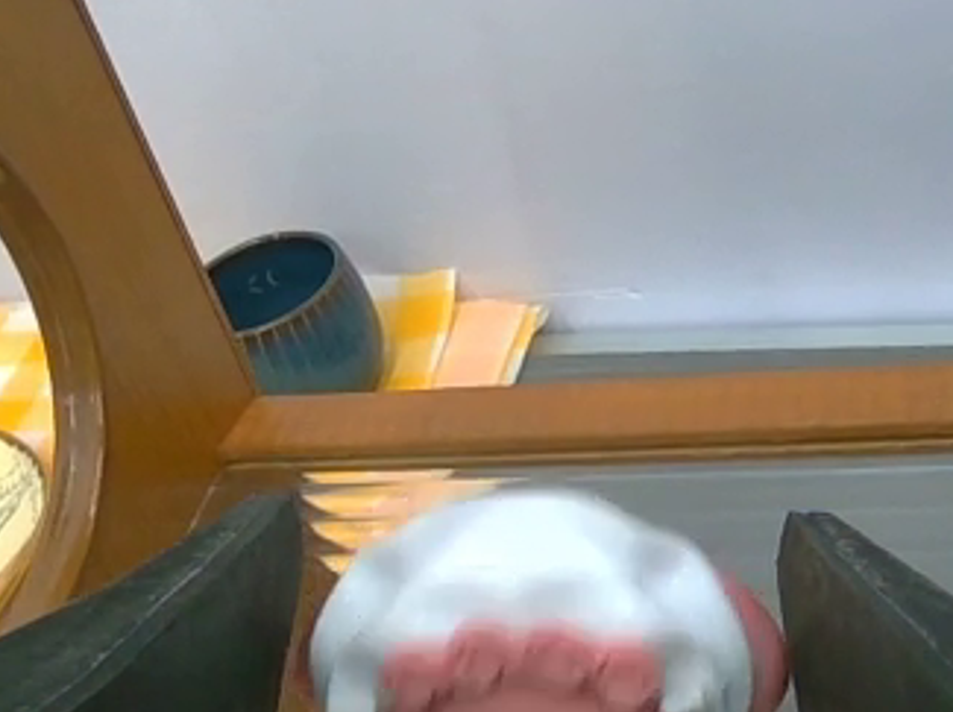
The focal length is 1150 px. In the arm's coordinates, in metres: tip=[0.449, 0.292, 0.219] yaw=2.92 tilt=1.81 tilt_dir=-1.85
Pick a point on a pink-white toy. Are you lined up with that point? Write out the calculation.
Pink-white toy: pixel (532, 657)
Spot straight below the gripper: (531, 544)
Offset right in the image ≈ 0.002 m
Offset up in the image ≈ -0.025 m
Image right, in the arm's axes = (cos(yaw), sin(yaw)) = (cos(2.92), sin(2.92)) = (-0.976, 0.220)
Image up, in the arm's axes = (-sin(yaw), cos(yaw)) = (-0.220, -0.976)
Move = offset right × image right + offset up × image up = 0.002 × (-0.976, 0.220) + (-0.025) × (-0.220, -0.976) = (0.004, 0.025) m
Goal = tip + move = (0.449, 0.292) + (0.004, 0.025) = (0.453, 0.317) m
Length of the move = √(0.004² + 0.025²) = 0.025 m
Lined up (within 0.02 m)? 0.025 ≥ 0.02, so no
